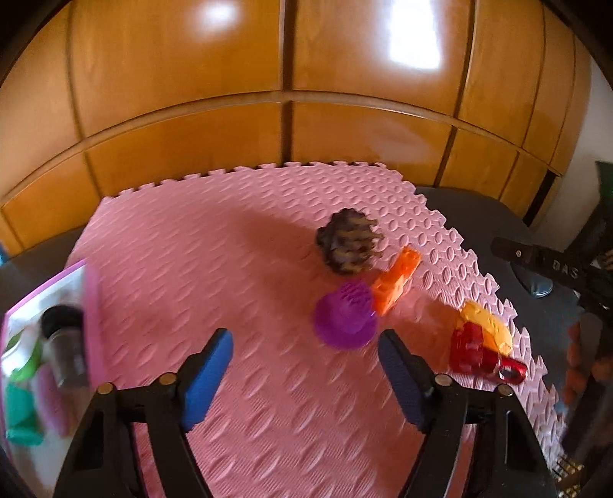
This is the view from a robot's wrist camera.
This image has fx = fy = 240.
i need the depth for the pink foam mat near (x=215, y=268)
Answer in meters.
0.226 meters
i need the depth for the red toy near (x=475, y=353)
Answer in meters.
0.147 meters
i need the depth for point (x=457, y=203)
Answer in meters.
0.412 meters
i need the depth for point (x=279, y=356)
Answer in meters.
0.173 meters
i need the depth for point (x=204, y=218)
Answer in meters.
0.279 meters
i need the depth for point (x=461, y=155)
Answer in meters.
0.454 meters
